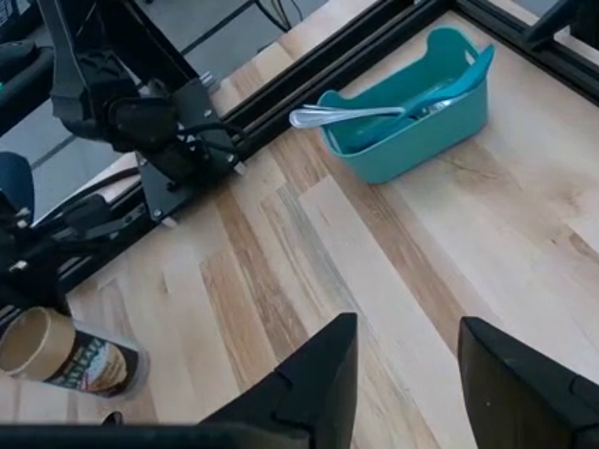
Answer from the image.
Prompt: As the wrist camera sees it, which direction, right or left, takes the gripper away from contact with the teal spoon seen at <447, 93>?
A) left B) right
Response: A)

Prompt: Would a small pan to the left move the teal spoon seen at <447, 93> closer to the edge of the picture?
A) yes B) no
Response: A)

Prompt: If this photo were flipped top to bottom, which half would the part of the teal bin seen at <431, 133> appear in, right or left?
A) right B) left
Response: A)

